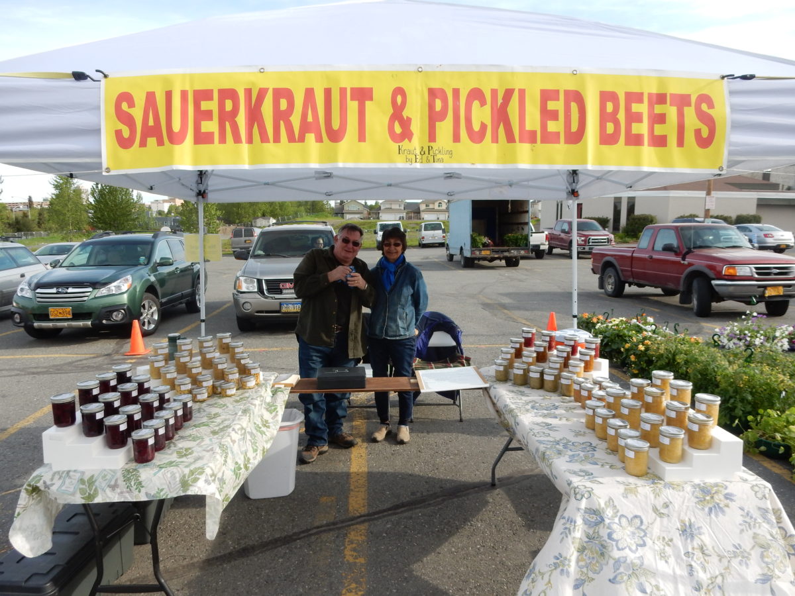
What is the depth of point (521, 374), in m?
3.52
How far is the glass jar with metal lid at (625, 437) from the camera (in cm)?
236.4
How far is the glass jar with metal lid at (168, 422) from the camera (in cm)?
260.5
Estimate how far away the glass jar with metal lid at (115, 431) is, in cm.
238.9
